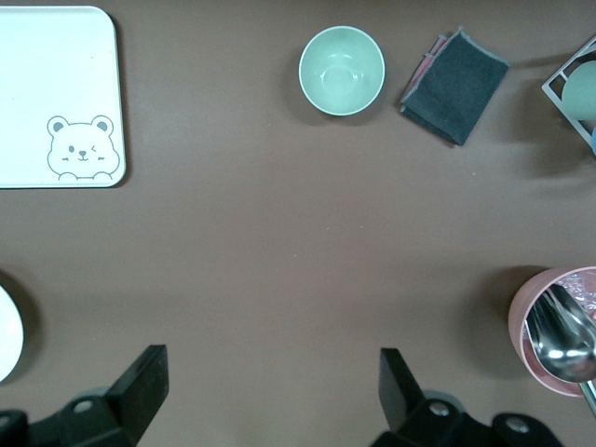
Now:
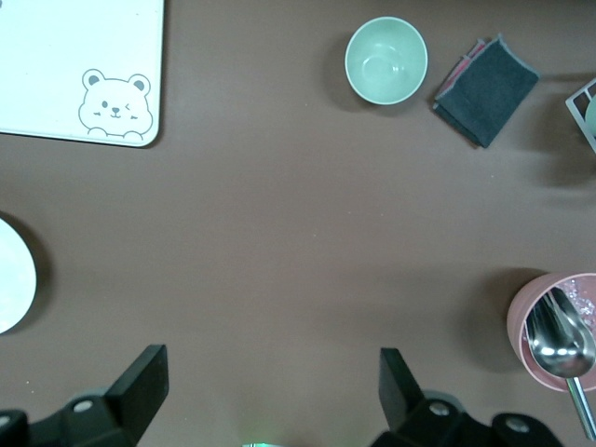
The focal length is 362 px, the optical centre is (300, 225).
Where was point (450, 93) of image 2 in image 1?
[415, 94]
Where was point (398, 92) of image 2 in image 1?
[360, 100]
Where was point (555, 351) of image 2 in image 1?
[564, 353]
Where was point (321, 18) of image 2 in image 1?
[274, 35]
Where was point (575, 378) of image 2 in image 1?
[589, 382]
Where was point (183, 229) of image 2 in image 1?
[162, 263]
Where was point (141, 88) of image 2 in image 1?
[104, 129]
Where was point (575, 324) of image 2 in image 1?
[581, 322]
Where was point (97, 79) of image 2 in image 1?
[61, 125]
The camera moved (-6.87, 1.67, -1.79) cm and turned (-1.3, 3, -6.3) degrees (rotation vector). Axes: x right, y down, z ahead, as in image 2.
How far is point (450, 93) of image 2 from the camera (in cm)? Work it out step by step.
Match in image 1: (415, 94)
Lens distortion: small
Corrected for the turn = (415, 94) rotated by (1.3, -3, 6.3) degrees = (409, 99)
Disparity in x = 409 - 450 = -41 px
Pixels from centre = 409 - 300 = 109 px
Depth = (focal length × move right - pixels from centre × move ahead) / disparity = (362 × (-6.87) - 109 × (-1.79)) / (-41) = (-2486.94 - (-195.11)) / (-41) = -2291.83 / (-41) = 55.9 cm
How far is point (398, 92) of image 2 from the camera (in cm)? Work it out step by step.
Match in image 1: (360, 100)
Lens distortion: small
Corrected for the turn = (360, 100) rotated by (1.3, -3, 6.3) degrees = (355, 98)
Disparity in x = 355 - 398 = -43 px
Pixels from centre = 355 - 300 = 55 px
Depth = (focal length × move right - pixels from centre × move ahead) / disparity = (362 × (-6.87) - 55 × (-1.79)) / (-43) = (-2486.94 - (-98.45)) / (-43) = -2388.49 / (-43) = 55.5 cm
